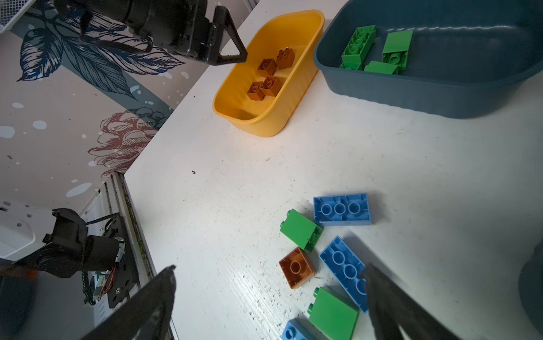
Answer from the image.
1. Are the fingers to the right of the green brick near <298, 228>?
No
2. Please state how far the yellow tub near <295, 30> has to travel left/right, up/down and forward/back, in directions relative to the camera, to get to the blue brick near <338, 256>. In centimeters, please.
Right 2.6 cm / down 36.4 cm / back 18.3 cm
3. Image-space vertical direction of the yellow tub near <295, 30> relative to the green brick near <298, 228>: up or down?
Up
